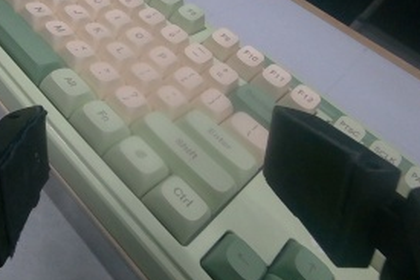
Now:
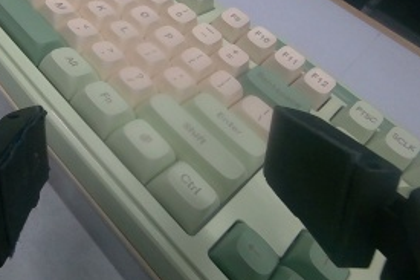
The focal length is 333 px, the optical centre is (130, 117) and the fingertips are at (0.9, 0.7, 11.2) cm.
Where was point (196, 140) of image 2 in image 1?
[188, 155]
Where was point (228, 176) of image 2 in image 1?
[218, 189]
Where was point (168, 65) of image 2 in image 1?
[162, 83]
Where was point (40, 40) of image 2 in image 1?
[40, 62]
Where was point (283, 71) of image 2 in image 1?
[270, 88]
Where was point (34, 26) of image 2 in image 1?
[35, 48]
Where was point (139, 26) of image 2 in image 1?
[134, 47]
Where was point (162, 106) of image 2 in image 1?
[156, 123]
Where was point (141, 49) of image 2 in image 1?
[135, 69]
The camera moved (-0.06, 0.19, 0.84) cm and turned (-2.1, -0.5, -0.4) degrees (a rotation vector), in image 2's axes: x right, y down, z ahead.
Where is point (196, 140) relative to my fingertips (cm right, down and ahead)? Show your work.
Match in image 1: (188, 155)
Lens distortion: small
With the camera's turn undone = (188, 155) rotated by (2.1, 0.5, 0.4) degrees = (191, 143)
Disparity in x = 191 - 196 = -5 px, too small to triangulate
Depth ≈ 13.1 cm
Right of the camera = (x - centre x) × depth / focal length = (196 - 130) × 13.1 / 333 = 2.6 cm
Down from the camera = (y - centre y) × depth / focal length = (140 - 117) × 13.1 / 333 = 0.9 cm
Offset = (right, down, depth) - fingertips = (2.6, 0.9, 13.1) - (0.9, 0.7, 11.2) = (1.7, 0.2, 1.9) cm
Would closing now pinch that exact spot? no
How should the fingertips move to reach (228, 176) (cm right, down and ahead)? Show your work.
Match in image 1: (218, 189)
Lens distortion: small
With the camera's turn undone = (218, 189) rotated by (2.1, 0.5, 0.4) degrees = (220, 177)
Disparity in x = 220 - 228 = -8 px, too small to triangulate
Depth ≈ 12.3 cm
Right of the camera = (x - centre x) × depth / focal length = (228 - 130) × 12.3 / 333 = 3.6 cm
Down from the camera = (y - centre y) × depth / focal length = (176 - 117) × 12.3 / 333 = 2.2 cm
Offset = (right, down, depth) - fingertips = (3.6, 2.2, 12.3) - (0.9, 0.7, 11.2) = (2.7, 1.5, 1.1) cm
Would closing now pinch that exact spot? maybe
